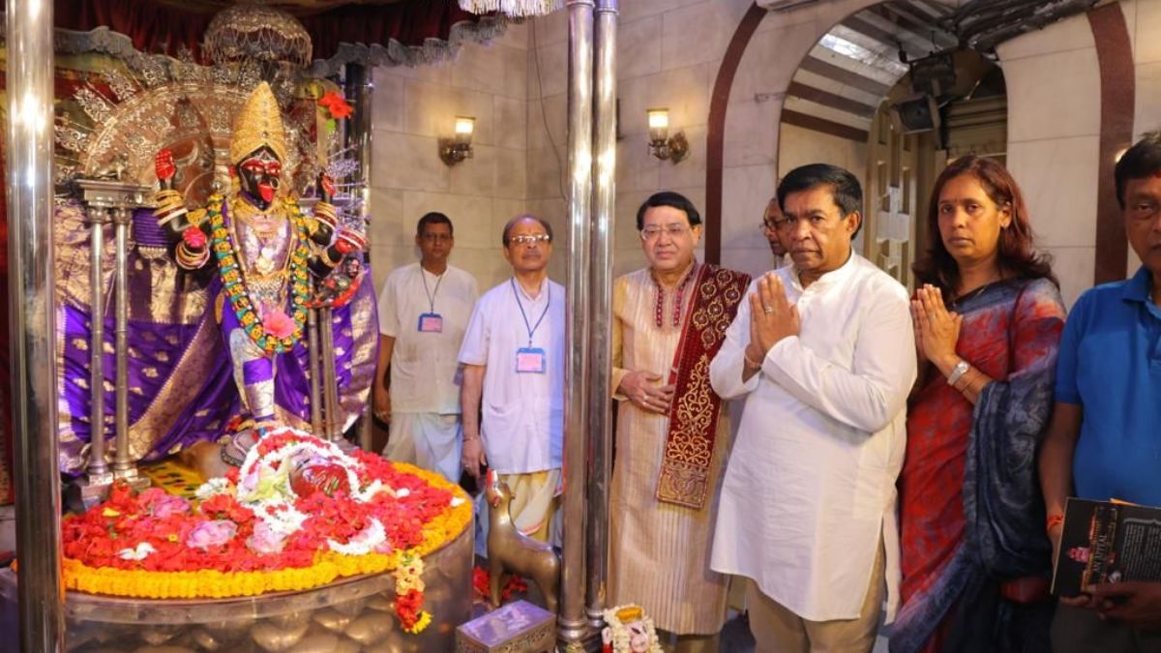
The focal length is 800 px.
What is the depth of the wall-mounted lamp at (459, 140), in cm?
626.6
